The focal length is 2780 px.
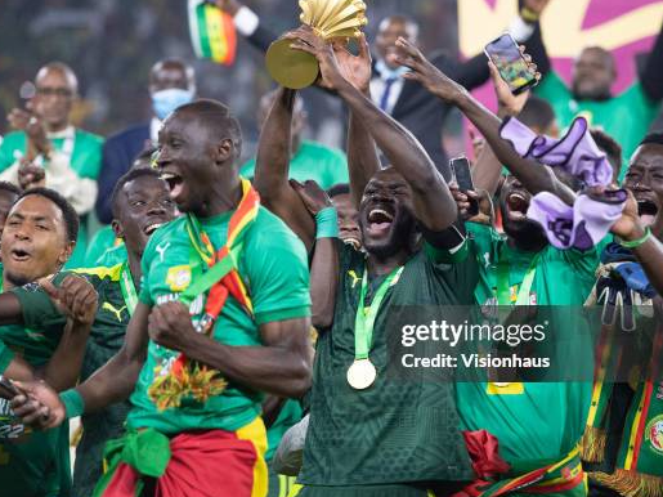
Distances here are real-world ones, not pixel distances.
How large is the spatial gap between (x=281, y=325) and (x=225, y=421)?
0.35 meters

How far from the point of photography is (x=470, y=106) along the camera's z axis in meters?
10.2

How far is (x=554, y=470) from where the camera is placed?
10.7 m

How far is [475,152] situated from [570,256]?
4.61 meters

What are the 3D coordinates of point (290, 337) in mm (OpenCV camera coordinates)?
(-131, 285, 8843)

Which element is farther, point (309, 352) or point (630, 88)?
point (630, 88)

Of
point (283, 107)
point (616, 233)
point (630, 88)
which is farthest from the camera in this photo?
point (630, 88)

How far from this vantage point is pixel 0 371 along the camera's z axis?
10.4 metres

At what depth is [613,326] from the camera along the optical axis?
1069 centimetres

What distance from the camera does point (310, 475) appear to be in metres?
10.0

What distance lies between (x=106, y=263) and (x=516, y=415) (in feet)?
9.39

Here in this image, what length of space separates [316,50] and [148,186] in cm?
318

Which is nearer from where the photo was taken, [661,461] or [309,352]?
[309,352]

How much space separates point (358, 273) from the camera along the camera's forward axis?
1056 centimetres

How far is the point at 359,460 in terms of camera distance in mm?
9837

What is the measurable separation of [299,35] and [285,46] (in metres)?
0.10

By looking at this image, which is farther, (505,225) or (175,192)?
(505,225)

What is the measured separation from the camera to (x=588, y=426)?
1173cm

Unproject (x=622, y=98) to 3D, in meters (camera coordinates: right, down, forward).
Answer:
(1.80, -0.93, 17.15)

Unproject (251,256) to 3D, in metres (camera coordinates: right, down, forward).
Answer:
(-0.26, 0.03, 8.98)

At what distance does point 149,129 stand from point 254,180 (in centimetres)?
790

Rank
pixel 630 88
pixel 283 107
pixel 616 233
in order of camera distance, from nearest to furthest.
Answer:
pixel 616 233 < pixel 283 107 < pixel 630 88

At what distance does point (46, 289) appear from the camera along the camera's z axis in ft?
33.3
